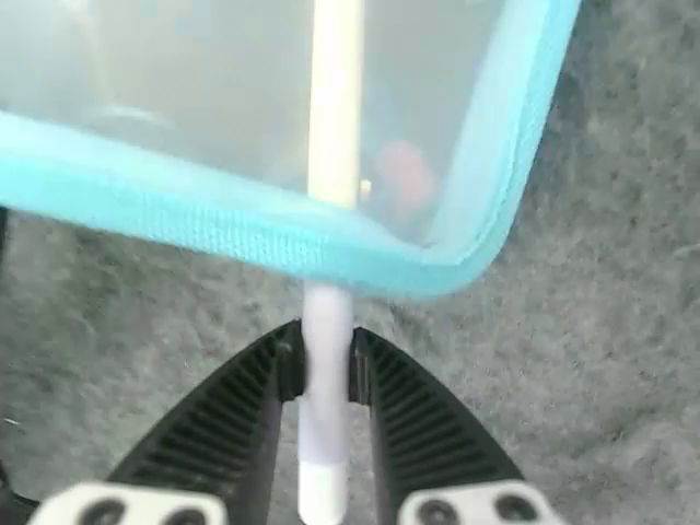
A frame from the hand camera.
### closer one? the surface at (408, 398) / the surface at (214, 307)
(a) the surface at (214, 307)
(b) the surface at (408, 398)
(b) the surface at (408, 398)

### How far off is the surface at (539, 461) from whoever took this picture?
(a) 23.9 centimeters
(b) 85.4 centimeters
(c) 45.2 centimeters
(a) 23.9 centimeters

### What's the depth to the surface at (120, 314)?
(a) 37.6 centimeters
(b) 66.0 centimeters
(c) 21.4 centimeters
(c) 21.4 centimeters

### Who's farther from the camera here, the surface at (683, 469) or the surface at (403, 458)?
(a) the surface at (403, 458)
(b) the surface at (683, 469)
(b) the surface at (683, 469)

